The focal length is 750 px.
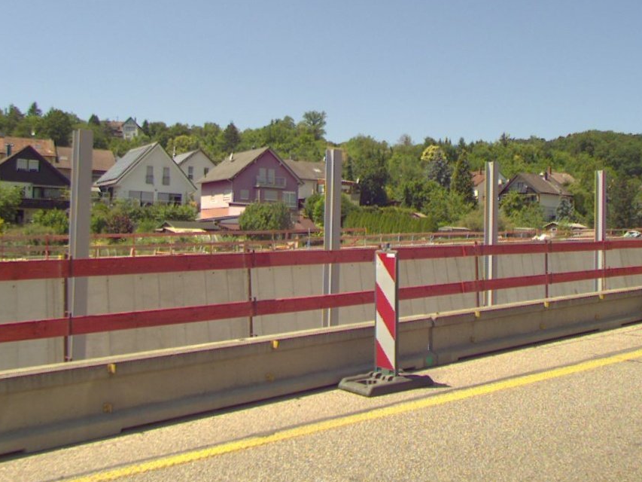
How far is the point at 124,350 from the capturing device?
3369cm

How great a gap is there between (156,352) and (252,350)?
534 cm

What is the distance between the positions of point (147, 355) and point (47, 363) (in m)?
4.66

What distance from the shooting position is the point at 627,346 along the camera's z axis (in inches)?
349

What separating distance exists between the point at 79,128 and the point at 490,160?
10.1 meters

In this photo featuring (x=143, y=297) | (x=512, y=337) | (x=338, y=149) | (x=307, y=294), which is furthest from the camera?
(x=143, y=297)

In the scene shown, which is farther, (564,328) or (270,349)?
(270,349)

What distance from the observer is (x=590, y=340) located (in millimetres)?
9373

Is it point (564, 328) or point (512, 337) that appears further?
point (564, 328)

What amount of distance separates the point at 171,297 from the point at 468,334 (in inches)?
1137

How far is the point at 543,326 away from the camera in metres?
9.39

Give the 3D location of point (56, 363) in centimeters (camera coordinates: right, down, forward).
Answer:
(-1122, 496, 3167)

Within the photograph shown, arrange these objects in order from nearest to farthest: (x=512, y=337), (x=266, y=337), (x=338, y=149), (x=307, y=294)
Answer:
(x=307, y=294) → (x=512, y=337) → (x=338, y=149) → (x=266, y=337)

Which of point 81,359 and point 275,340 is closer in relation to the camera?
point 81,359

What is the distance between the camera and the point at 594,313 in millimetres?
10368

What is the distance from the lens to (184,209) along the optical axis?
77147mm

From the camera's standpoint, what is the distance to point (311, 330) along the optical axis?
8.13 m

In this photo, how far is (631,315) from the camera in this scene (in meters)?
11.0

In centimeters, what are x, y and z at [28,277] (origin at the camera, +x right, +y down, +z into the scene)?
(-236, 28, 599)

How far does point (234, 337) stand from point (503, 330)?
1173 inches

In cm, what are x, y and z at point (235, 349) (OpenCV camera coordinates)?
(-434, 517, 3749)

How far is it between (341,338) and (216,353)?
27.2 feet

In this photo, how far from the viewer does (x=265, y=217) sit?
6423cm
